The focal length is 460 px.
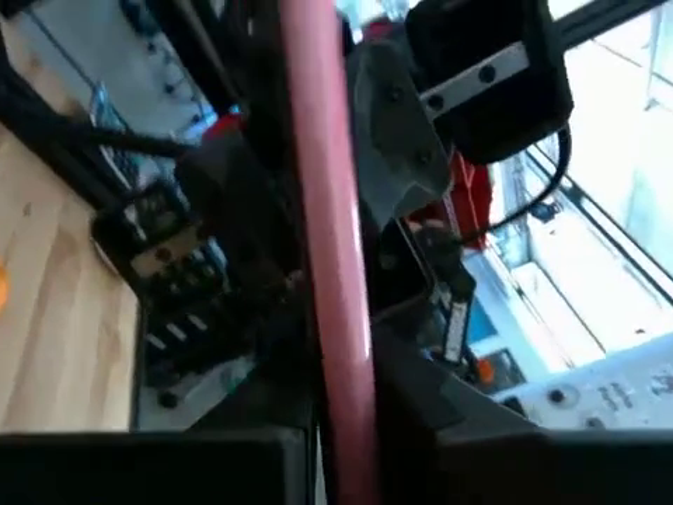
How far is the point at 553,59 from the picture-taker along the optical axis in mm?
167

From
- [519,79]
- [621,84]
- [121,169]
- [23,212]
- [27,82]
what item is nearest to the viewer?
[519,79]

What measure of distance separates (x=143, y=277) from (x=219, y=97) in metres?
0.677

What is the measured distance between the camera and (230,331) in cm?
77.2

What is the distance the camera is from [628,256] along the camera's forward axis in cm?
418.8

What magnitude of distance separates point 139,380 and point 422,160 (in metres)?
0.459

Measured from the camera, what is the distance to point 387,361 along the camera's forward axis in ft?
0.263

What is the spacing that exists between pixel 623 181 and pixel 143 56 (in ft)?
13.797

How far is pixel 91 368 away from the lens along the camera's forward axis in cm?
43.7

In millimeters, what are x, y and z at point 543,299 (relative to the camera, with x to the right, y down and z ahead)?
(1964, 451, 4519)

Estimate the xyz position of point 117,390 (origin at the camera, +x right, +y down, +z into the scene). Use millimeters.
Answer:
(-233, 147, 460)

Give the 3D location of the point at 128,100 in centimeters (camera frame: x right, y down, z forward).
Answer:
(-120.0, -87.7, 251.6)

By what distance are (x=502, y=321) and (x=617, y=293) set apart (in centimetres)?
100.1

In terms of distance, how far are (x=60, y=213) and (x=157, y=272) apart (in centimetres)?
38.5

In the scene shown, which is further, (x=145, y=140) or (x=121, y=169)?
(x=121, y=169)

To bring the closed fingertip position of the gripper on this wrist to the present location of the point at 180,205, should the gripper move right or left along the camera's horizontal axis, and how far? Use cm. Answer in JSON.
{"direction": "left", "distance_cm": 6.7}

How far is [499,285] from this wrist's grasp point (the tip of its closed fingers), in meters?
4.804

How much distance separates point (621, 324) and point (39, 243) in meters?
4.846

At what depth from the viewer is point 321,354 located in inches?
2.95

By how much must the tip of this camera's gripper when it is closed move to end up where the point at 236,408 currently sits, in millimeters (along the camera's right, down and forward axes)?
(-14, 1, -49)

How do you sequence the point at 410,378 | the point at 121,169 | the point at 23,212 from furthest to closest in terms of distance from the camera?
the point at 121,169, the point at 23,212, the point at 410,378

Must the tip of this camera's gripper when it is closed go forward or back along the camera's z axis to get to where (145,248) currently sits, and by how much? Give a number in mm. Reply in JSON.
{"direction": "forward", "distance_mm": 77}

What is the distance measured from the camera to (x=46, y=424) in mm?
359

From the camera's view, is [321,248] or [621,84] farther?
[621,84]

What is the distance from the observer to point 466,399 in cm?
6.8

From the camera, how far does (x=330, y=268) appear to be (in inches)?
2.91

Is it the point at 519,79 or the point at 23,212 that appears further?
the point at 23,212
